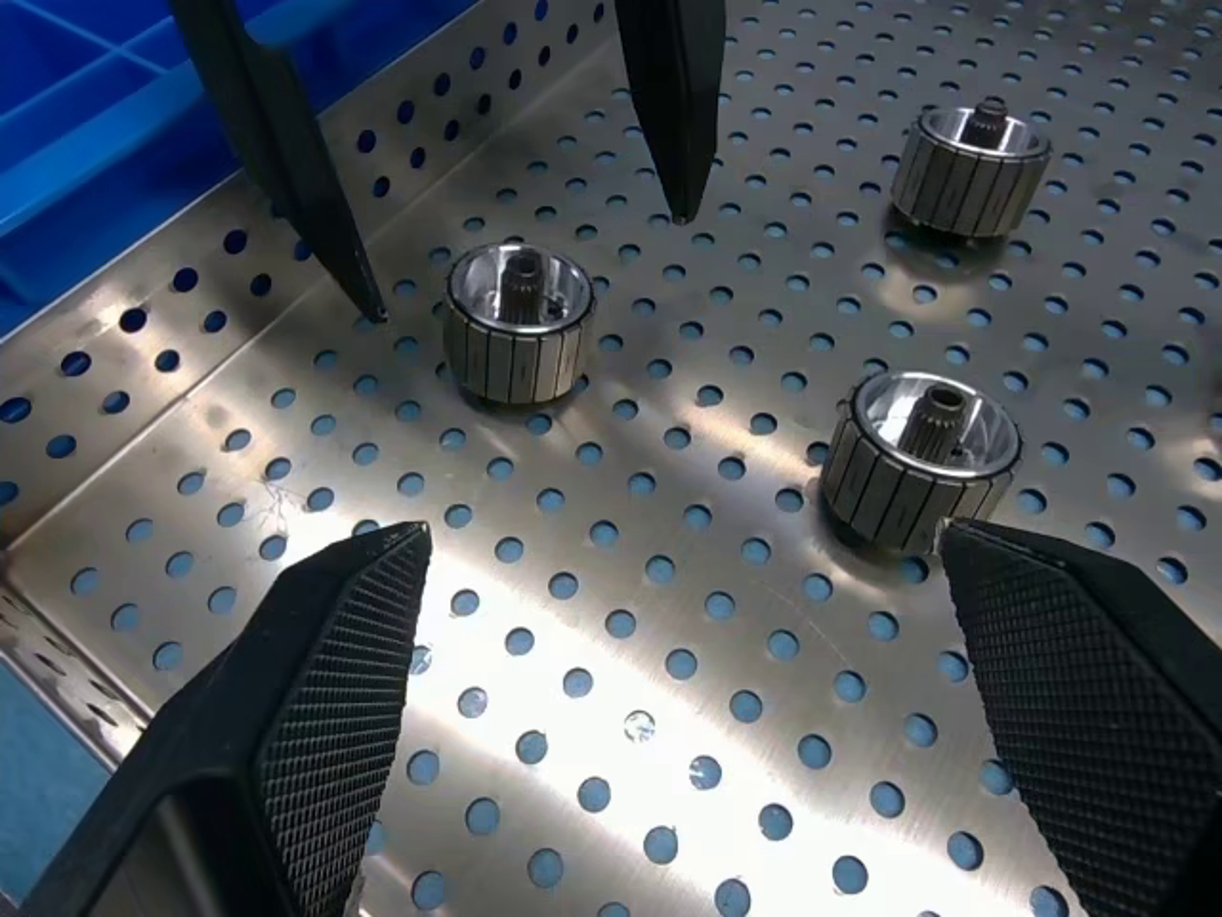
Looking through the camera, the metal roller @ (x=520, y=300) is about 7.4 inches away.
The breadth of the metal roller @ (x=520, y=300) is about 1.4 inches.
